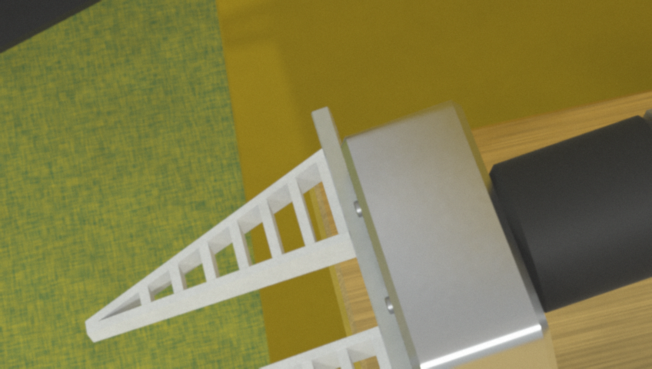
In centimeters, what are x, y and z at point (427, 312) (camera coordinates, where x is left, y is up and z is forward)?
(-2.7, -3.5, 38.6)

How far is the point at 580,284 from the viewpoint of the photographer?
40.2cm

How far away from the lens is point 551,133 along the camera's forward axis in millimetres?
556

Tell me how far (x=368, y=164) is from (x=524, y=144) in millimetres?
151

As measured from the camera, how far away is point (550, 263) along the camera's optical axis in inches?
15.60

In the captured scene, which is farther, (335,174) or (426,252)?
(335,174)

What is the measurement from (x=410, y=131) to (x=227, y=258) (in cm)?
111.1

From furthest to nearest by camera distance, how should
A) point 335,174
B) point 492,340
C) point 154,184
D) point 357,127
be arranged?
point 154,184
point 357,127
point 335,174
point 492,340

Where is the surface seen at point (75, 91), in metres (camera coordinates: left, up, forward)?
(0.282, 0.104, 1.612)

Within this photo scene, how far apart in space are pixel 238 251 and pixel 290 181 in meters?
0.028

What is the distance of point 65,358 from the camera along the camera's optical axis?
1.473m

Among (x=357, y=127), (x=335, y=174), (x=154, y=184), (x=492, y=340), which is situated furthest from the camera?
(x=154, y=184)

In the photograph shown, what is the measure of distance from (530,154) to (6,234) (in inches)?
47.05

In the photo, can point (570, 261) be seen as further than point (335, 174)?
No

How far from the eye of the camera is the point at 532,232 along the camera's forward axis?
0.395 meters

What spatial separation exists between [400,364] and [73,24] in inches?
51.64

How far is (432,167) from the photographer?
412 millimetres

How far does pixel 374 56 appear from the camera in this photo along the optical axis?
2.862 feet

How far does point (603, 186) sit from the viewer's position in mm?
395

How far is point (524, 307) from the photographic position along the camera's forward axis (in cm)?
38.0

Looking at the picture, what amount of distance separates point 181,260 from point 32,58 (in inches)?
48.88

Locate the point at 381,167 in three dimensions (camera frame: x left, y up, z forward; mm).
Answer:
(-16, 5, 416)

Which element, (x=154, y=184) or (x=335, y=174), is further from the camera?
(x=154, y=184)
